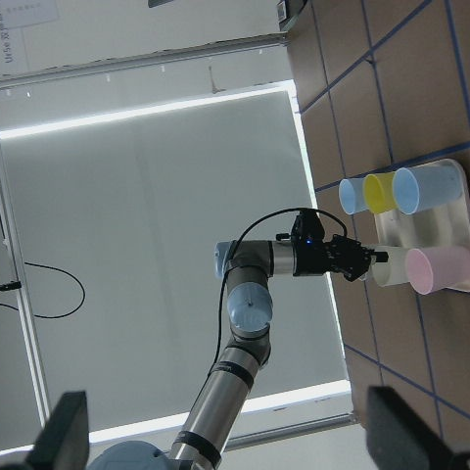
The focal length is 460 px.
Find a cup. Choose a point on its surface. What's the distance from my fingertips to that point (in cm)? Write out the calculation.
Where the fingertips would meet: at (224, 398), depth ≈ 16.0 cm
Cup: at (436, 268), depth ≈ 70.9 cm
Ahead = object depth - fingertip depth = 70.9 - 16.0 = 54.9 cm
Right of the fingertips ≈ 37.0 cm
Down from the fingertips ≈ -0.5 cm
Total distance = √(ahead² + right² + down²) = √(54.9² + 37.0² + (-0.5)²) = 66.2 cm
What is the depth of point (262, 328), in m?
0.78
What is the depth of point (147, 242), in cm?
254.2
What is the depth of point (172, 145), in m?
2.55
